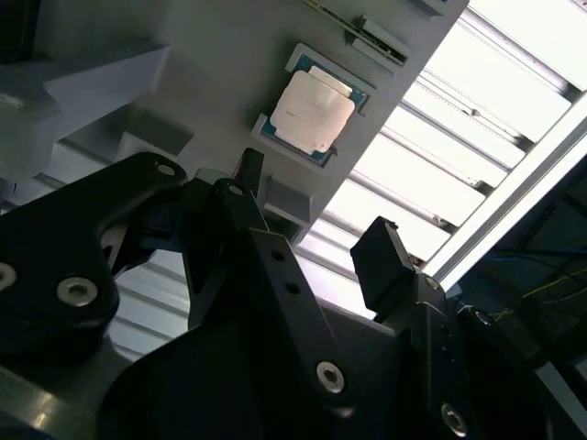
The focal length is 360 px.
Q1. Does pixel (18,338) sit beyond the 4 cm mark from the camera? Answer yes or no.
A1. Yes.

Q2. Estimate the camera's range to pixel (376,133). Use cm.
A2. 24.6

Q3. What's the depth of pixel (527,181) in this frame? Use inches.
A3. 10.5

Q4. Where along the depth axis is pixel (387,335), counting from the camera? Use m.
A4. 0.090

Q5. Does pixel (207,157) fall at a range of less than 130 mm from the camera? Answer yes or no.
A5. No.

